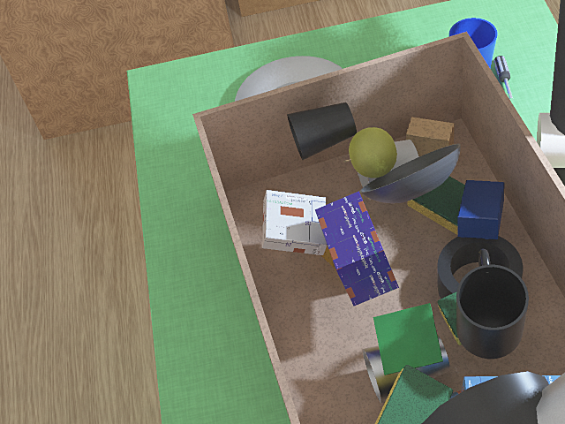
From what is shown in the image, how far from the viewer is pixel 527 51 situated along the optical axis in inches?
58.85

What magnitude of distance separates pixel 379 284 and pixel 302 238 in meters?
0.125

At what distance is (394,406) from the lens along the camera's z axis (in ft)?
3.409

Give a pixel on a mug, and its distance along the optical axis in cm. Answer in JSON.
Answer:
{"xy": [491, 307], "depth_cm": 112.2}

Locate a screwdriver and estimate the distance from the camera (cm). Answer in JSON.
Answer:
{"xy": [503, 72], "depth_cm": 144.9}

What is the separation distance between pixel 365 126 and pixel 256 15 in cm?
155.7

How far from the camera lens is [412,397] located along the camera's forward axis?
1.048 m

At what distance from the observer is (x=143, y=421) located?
2.074 m

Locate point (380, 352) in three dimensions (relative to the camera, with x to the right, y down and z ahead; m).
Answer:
(0.119, 0.169, 1.119)

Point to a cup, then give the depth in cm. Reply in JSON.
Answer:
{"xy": [321, 128], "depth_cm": 124.6}

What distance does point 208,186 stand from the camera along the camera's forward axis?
1414 mm

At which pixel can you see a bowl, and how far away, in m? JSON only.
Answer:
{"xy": [416, 180], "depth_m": 1.165}

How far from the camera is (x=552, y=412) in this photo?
0.561m

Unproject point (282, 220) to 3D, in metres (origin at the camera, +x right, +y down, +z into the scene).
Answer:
(0.001, 0.011, 1.215)

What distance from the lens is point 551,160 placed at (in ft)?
3.838

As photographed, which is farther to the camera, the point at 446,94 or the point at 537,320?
the point at 446,94

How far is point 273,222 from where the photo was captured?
3.969 feet

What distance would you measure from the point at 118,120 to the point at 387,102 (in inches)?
56.00

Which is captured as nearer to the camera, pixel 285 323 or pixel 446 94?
pixel 285 323

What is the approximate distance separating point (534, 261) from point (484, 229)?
102 mm
